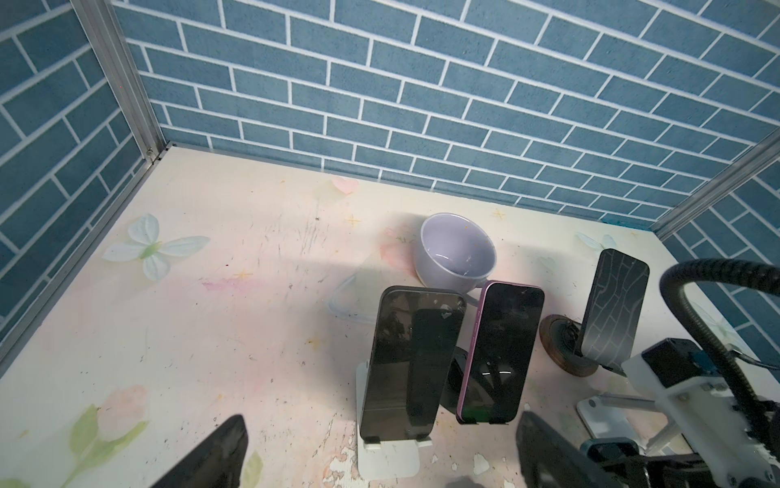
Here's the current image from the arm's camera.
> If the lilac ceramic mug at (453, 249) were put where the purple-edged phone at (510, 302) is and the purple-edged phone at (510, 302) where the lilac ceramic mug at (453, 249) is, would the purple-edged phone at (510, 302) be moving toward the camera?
no
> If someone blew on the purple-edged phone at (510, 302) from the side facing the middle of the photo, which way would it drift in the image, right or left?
right
